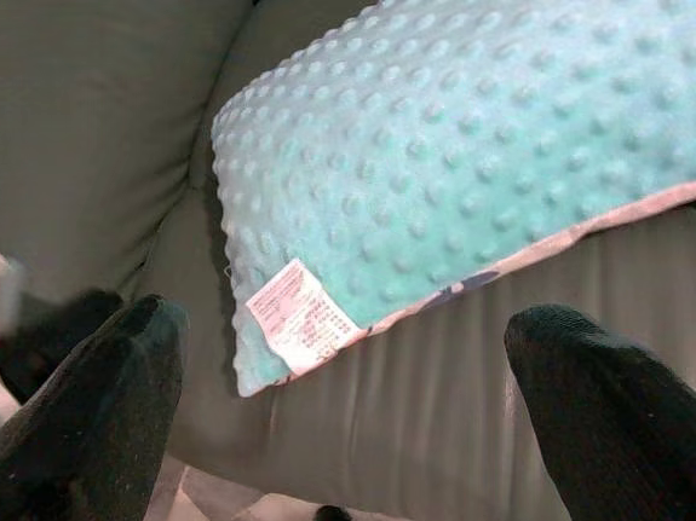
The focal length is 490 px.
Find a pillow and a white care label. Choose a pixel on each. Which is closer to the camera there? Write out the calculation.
Pillow: pixel (442, 144), depth ≈ 24.4 cm
White care label: pixel (304, 325), depth ≈ 27.8 cm
Comparison: 24.4 < 27.8
Closer: pillow
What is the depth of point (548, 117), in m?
0.227
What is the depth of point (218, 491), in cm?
85.5
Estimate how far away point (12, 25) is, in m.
0.427
